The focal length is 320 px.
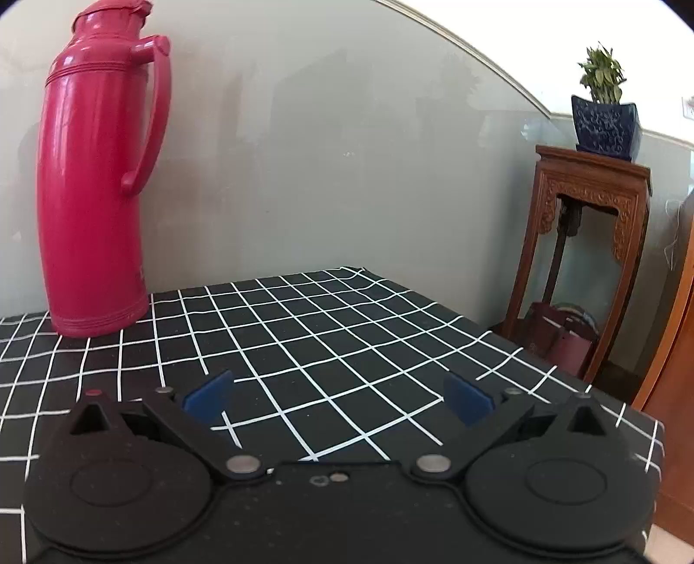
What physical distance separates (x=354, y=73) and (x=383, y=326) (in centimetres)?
43.2

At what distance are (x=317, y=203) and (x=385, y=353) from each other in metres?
0.303

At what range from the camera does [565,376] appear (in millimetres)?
260

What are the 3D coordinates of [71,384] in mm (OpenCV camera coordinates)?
(-227, 76, 193)

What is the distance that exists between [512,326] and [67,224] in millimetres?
958

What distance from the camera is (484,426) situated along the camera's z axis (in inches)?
2.64

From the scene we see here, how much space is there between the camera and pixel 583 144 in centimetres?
58.4

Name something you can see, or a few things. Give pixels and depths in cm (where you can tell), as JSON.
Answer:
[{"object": "potted plant", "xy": [605, 117]}, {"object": "carved wooden stand", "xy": [590, 192], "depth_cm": 55.9}, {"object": "jug", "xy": [98, 182], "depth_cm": 23.4}]

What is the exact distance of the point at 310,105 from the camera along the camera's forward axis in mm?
446

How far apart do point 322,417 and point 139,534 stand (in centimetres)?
19.2

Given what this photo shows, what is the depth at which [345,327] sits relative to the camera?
13.85 inches

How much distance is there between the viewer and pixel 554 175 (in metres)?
0.629

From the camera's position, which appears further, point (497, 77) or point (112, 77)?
point (497, 77)

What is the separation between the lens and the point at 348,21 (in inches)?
16.33

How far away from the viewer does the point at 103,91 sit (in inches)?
7.88

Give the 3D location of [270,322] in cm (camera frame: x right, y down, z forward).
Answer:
(-7.6, 3.1, 34.7)

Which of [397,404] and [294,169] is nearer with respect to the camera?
[397,404]

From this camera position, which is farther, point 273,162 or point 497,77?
point 497,77
